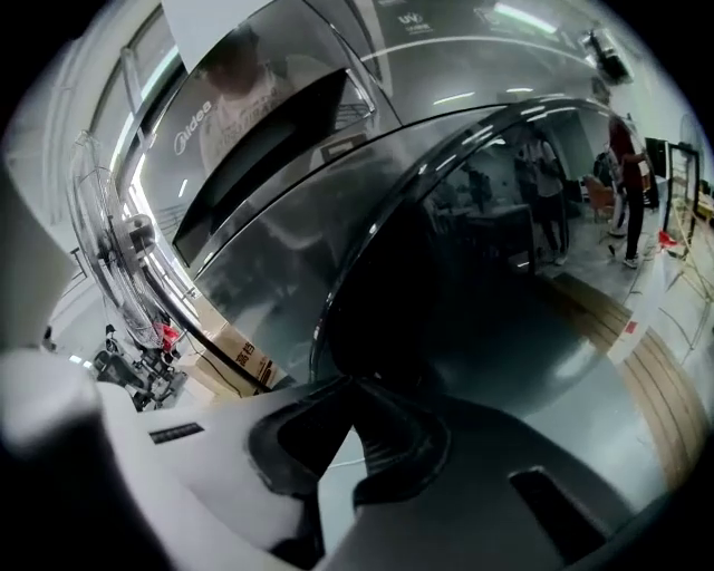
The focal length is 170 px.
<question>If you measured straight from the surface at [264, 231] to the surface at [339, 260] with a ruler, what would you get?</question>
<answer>My estimate is 4.9 cm.</answer>
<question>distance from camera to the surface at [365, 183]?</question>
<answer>7.3 cm, roughly.</answer>
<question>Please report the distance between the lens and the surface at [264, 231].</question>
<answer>Roughly 8.8 cm from the viewpoint.</answer>
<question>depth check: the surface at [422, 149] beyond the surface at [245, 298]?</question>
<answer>Nope</answer>
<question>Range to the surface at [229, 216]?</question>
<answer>Its depth is about 8.5 cm.</answer>
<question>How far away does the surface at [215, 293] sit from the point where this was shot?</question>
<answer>12.4 cm, roughly.</answer>
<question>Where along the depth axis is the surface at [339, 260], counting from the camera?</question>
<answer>The camera is 10.7 cm from the surface at [339, 260].</answer>
